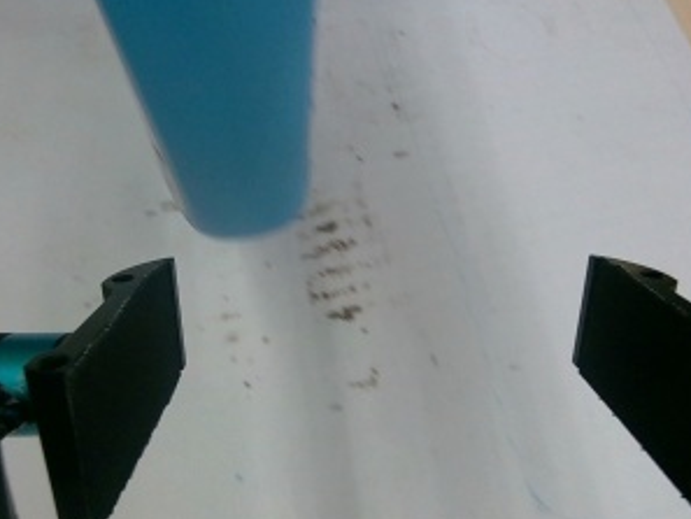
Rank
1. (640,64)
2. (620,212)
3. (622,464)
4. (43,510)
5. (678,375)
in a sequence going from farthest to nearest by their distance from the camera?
1. (640,64)
2. (620,212)
3. (622,464)
4. (43,510)
5. (678,375)

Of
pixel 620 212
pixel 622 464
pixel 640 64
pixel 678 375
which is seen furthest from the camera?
pixel 640 64

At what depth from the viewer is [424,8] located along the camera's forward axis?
0.319 metres

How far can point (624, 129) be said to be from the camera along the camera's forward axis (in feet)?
1.003

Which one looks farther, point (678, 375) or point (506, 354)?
point (506, 354)

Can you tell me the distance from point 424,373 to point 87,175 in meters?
0.195

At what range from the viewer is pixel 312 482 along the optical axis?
0.712 feet

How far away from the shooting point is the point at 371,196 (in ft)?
0.879

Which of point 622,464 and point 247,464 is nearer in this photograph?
point 247,464

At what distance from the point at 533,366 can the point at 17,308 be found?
24.4 centimetres

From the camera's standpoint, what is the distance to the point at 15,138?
0.834 feet

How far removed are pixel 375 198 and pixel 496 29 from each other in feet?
0.487

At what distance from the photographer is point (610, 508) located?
230 millimetres

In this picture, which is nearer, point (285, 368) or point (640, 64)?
point (285, 368)

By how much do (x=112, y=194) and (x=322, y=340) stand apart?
0.422 ft

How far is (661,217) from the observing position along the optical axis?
11.33 inches

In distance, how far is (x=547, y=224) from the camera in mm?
277

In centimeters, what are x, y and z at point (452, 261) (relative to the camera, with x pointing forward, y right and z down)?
(26.2, 5.4, 0.1)

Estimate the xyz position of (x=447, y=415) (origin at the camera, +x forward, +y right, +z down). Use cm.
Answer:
(23.5, 4.7, 7.1)

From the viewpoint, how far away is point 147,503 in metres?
0.206

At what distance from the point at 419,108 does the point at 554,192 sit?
3.49 inches

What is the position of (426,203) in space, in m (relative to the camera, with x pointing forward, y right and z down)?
(0.271, 0.043, -0.030)

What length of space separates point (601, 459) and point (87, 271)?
255 mm
